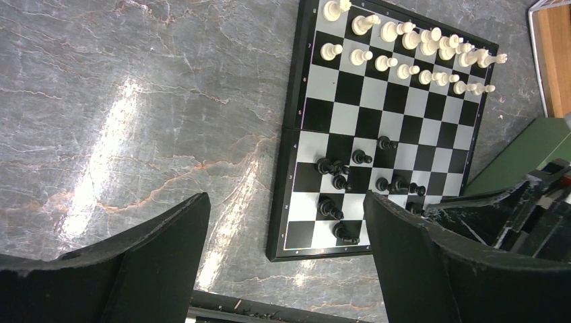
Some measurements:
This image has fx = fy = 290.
pixel column 216, row 169 depth:
11 inches
distance from pixel column 514, row 201 to pixel column 541, row 137:
11 inches
pixel column 155, row 263 depth from viewpoint:
3 inches
estimated depth of pixel column 514, row 201:
9 inches
distance camera to pixel column 151, row 17:
9 inches
distant one of pixel column 411, row 76, pixel column 306, row 30:
pixel column 411, row 76
